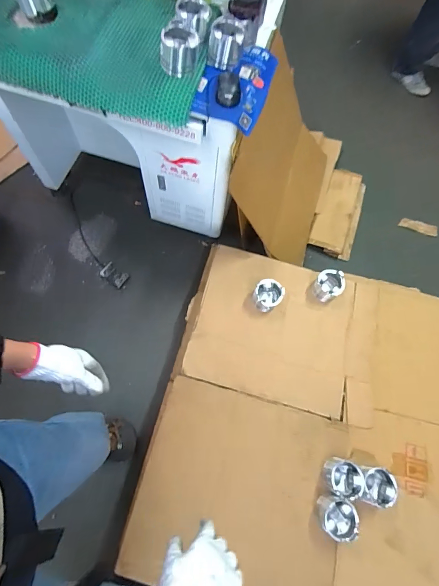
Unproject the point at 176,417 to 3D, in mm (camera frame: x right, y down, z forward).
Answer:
(-138, 384, 1190)

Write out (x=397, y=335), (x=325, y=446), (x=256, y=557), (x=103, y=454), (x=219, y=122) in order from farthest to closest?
(x=397, y=335)
(x=325, y=446)
(x=256, y=557)
(x=103, y=454)
(x=219, y=122)

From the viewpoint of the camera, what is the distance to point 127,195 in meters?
1.61

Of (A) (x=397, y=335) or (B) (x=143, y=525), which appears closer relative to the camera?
(B) (x=143, y=525)

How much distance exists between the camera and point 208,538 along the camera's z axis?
553 millimetres

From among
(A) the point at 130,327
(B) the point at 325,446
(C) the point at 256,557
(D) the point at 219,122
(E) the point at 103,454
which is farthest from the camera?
(A) the point at 130,327

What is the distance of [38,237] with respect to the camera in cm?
151.2

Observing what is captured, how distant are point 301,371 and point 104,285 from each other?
0.85 metres

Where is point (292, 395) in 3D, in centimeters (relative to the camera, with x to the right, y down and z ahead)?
(23.9, 31.9, 119.6)

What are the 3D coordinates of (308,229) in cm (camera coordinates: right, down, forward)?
(40.3, -29.8, 156.3)

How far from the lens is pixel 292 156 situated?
1492mm

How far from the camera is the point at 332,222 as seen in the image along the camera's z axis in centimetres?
157.8

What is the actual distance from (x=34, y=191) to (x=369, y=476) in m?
1.67

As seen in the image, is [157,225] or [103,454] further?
[157,225]

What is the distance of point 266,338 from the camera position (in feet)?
4.11

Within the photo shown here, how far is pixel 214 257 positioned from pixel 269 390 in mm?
502

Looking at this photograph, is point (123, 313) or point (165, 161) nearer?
point (165, 161)

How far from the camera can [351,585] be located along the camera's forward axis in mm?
1083

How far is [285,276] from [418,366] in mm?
544

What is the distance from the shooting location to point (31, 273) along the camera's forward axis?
4.838 ft

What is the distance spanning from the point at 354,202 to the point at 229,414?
1.10 metres

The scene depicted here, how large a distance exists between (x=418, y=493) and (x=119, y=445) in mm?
955

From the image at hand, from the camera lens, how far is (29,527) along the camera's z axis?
0.45m
